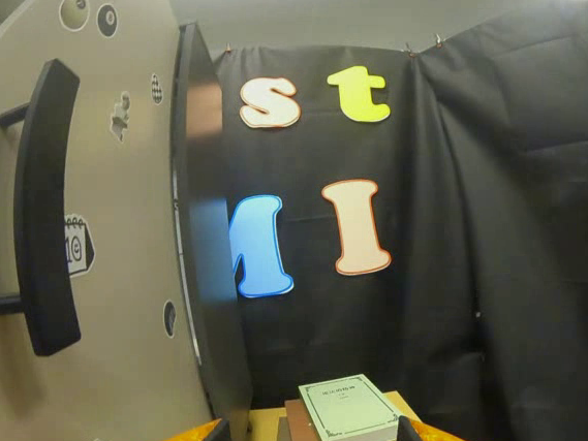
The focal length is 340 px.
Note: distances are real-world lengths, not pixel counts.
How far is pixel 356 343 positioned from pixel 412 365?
200 millimetres

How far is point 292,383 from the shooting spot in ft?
2.613

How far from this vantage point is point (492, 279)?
705 mm

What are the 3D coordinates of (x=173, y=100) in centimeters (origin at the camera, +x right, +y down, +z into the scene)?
(-17.0, -20.1, 42.2)

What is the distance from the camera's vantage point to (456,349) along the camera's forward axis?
0.786 m

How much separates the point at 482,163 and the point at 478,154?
34 mm

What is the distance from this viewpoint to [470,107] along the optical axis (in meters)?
0.801

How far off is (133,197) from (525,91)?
867mm

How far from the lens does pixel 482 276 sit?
2.419 feet

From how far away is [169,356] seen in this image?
306mm

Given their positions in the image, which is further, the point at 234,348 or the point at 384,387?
the point at 384,387

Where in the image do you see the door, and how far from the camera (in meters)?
[117,250], 0.244 meters

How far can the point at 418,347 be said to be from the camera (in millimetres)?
832

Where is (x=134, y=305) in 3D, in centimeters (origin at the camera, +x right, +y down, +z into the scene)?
(-14.2, 7.7, 25.7)

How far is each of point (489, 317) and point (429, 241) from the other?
29.1 centimetres

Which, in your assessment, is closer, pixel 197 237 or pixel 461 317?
pixel 197 237

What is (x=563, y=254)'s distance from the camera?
538mm

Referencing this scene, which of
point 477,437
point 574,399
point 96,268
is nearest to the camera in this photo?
point 96,268
